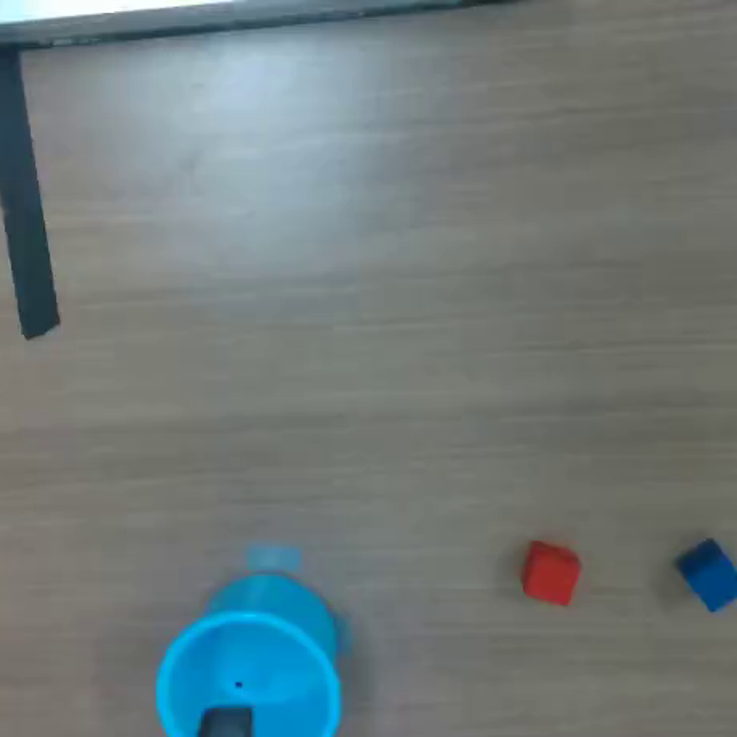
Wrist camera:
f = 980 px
### Do you know how wide the red cube at 552,573 is? Answer in m.
0.030m

### How much distance separates the camera from the light blue cup at 251,689? Answer in m.
0.599m

### what depth is the red cube at 552,573 at
Answer in m.
0.549m

